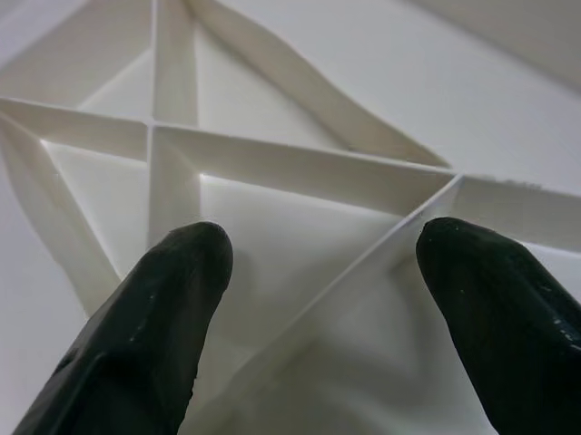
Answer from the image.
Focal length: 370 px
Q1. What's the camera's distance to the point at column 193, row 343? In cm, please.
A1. 7.4 centimetres

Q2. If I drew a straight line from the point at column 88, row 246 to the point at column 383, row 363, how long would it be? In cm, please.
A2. 11.6 centimetres

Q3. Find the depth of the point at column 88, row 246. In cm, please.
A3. 14.2 centimetres

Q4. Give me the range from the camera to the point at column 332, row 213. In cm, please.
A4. 12.5 centimetres

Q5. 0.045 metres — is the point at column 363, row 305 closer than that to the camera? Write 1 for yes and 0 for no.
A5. 0

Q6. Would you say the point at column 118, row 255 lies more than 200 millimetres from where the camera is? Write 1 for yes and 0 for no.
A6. 0

